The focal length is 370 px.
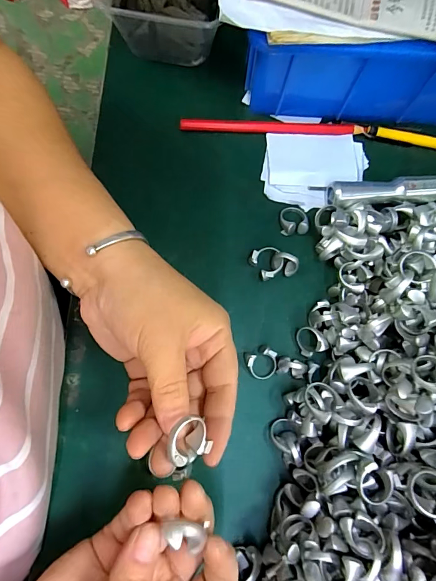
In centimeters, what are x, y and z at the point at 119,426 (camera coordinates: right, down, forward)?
(-5.3, 7.3, 19.5)

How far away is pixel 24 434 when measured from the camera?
189mm

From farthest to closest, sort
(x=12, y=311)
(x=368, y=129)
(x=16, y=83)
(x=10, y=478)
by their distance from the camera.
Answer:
(x=368, y=129)
(x=16, y=83)
(x=10, y=478)
(x=12, y=311)

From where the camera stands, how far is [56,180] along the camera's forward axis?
0.702 feet

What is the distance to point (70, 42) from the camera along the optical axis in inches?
50.65

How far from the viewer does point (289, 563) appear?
0.727ft

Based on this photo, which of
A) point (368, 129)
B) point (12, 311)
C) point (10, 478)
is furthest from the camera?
point (368, 129)

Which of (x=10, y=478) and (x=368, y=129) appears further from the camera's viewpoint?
(x=368, y=129)

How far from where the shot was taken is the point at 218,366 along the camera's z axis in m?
0.209

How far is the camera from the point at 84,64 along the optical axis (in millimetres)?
1236

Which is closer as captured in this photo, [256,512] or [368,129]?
[256,512]

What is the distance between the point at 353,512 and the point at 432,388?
87mm

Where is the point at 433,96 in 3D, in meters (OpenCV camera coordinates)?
(0.177, -0.160, 0.303)

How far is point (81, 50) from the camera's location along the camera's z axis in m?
1.248

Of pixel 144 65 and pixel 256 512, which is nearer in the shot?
pixel 256 512

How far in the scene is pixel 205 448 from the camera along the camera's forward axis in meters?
0.193

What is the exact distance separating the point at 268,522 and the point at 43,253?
0.773 ft

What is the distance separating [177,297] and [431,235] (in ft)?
0.628

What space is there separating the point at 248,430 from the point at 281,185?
0.200 meters

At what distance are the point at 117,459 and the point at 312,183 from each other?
0.873ft

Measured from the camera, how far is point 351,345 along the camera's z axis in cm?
26.1

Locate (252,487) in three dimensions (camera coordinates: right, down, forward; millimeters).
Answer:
(24, 141, 265)

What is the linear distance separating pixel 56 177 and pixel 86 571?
220 mm
